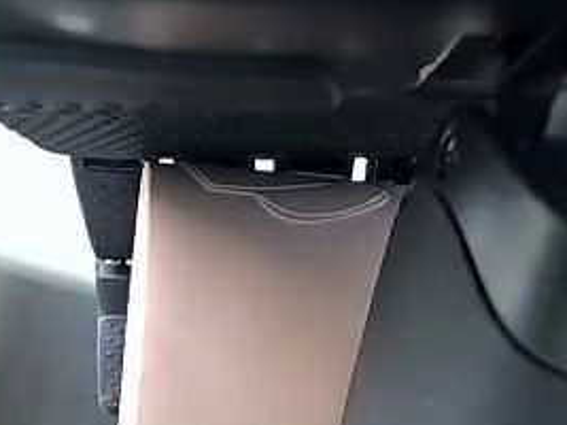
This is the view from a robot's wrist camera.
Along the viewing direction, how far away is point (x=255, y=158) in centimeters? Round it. Around 10 cm.
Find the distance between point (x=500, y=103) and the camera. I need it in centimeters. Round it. Looks like 7 cm.
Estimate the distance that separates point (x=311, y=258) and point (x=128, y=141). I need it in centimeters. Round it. Straight line: 3 cm.
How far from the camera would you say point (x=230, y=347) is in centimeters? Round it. That's 9 cm.
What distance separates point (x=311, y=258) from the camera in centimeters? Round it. Approximately 10 cm.
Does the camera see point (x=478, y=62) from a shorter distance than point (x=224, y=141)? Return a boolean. true
